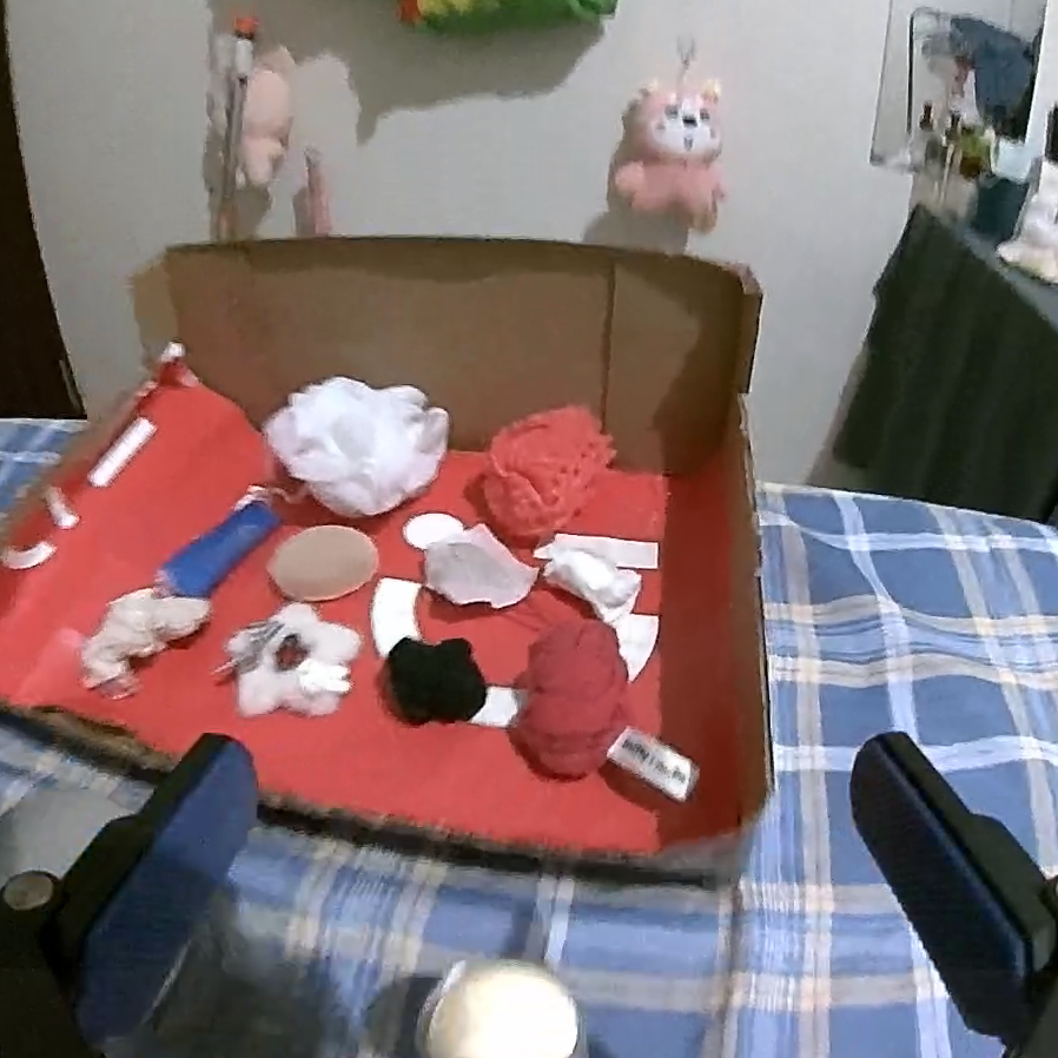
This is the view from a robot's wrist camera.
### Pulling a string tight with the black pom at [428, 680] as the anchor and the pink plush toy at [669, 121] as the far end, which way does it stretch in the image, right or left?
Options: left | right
right

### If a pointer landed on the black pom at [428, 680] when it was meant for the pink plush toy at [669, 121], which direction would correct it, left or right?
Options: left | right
right

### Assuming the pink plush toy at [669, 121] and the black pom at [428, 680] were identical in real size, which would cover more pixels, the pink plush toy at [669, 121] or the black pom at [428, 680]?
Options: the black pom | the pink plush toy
the black pom

